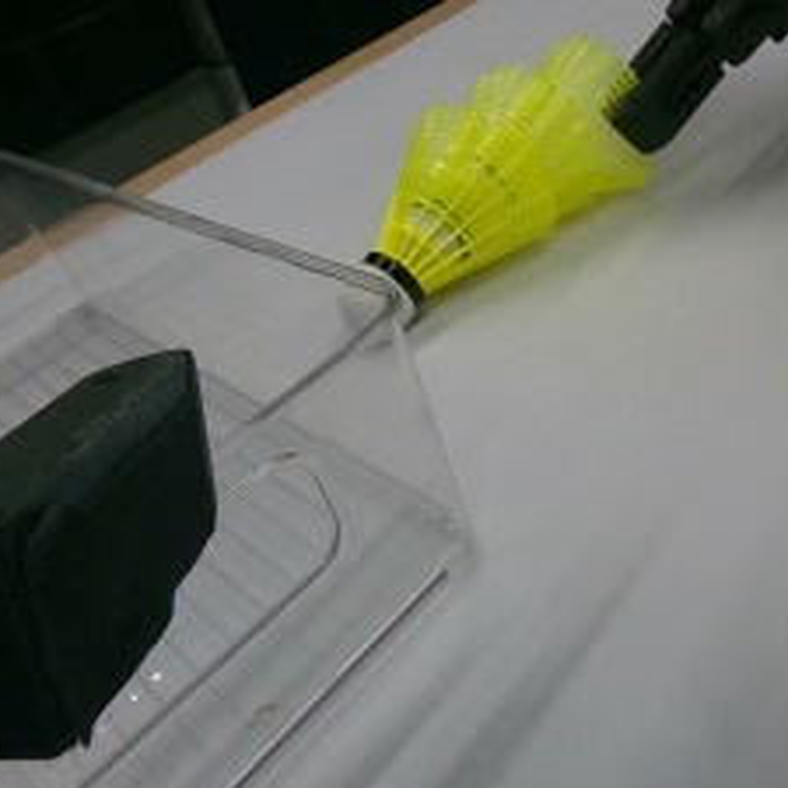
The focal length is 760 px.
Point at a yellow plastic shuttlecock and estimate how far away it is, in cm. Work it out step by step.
Position in the image: (520, 155)
Edge pixels: (386, 225), (617, 100)
Apparent size = sqrt((617 - 386)**2 + (225 - 100)**2) = 263 px
True size ~ 10.0 cm
Depth = focal length * true size / apparent size = 760 * 10.0 / 263 = 28.9 cm
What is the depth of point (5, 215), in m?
0.309
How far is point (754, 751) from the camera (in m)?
0.147
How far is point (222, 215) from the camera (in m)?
0.399
